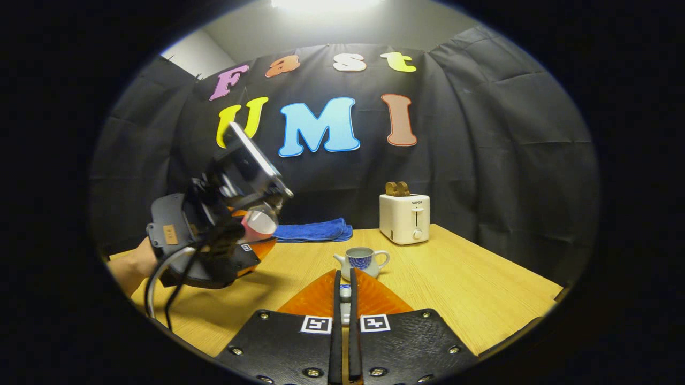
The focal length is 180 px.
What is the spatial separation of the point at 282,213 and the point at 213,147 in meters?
0.55

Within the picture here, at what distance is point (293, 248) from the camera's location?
51.2 centimetres

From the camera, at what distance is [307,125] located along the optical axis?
67.6 centimetres

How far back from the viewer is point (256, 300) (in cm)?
22.4

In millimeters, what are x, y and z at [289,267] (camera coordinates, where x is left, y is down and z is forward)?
(134, 198, 376)

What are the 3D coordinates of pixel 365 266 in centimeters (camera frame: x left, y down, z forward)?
(-4.2, 14.8, 29.6)

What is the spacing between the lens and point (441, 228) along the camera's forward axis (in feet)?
1.96

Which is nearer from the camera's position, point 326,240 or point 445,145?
point 326,240

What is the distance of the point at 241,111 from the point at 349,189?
2.375 feet

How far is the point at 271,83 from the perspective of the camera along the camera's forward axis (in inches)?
26.56

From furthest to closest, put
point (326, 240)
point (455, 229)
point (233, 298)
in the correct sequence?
1. point (455, 229)
2. point (326, 240)
3. point (233, 298)

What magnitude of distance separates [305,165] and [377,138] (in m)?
0.33

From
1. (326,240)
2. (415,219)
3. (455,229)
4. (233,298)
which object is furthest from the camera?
(455,229)

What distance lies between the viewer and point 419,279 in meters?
0.28

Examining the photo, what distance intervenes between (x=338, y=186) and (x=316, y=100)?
1.585 feet

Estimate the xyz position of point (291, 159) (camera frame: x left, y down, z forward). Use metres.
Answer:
(0.220, -0.179, 0.684)

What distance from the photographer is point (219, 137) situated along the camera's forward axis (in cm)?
65.1

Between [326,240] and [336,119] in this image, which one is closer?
[326,240]

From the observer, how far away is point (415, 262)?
0.36m

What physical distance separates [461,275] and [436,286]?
2.91 inches

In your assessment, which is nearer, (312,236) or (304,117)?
(312,236)

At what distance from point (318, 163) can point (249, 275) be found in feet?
1.75

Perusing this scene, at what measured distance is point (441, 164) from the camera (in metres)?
0.68
